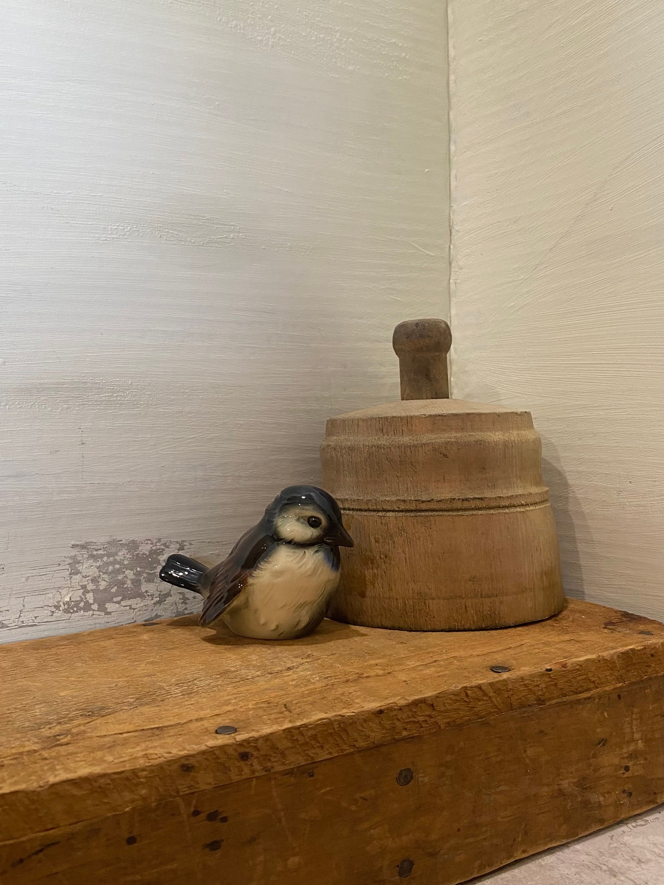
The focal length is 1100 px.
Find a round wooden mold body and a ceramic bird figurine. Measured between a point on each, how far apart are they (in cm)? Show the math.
Round wooden mold body: at (441, 516), depth ≈ 51.5 cm
Ceramic bird figurine: at (273, 569), depth ≈ 49.1 cm
Gap in the image plane ≈ 8.1 cm
Depth gap = 51.5 − 49.1 = 2.4 cm
Distance = √(gap in the image plane² + depth gap²) = √(8.1² + 2.4²) = 8.4 cm
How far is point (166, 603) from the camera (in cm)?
56.9
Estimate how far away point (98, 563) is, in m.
0.55
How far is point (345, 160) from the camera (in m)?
0.62
